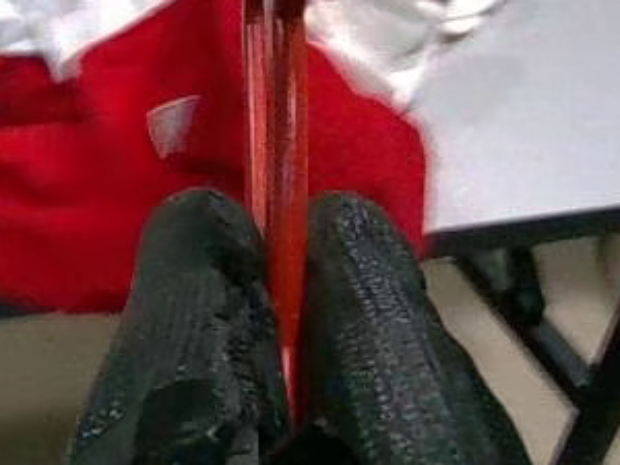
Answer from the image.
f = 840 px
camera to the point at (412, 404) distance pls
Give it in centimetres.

6 cm.

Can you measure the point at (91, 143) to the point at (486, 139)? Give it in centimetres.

21 cm.

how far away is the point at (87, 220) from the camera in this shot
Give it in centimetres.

28 cm.

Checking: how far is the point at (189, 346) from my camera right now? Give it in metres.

0.06 m.

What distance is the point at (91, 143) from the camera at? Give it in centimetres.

29 cm.

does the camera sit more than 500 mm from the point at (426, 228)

No.

